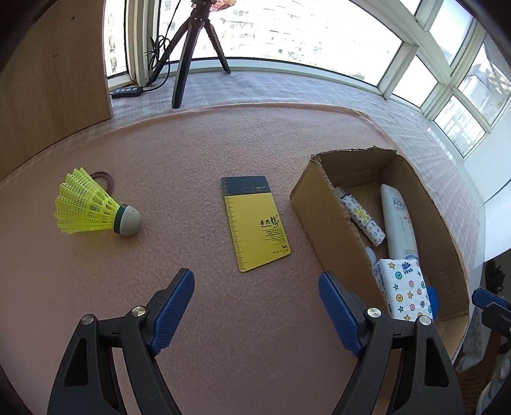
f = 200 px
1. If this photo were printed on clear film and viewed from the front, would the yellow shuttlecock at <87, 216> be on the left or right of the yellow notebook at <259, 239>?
left
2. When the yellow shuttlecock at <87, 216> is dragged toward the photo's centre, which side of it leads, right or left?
right
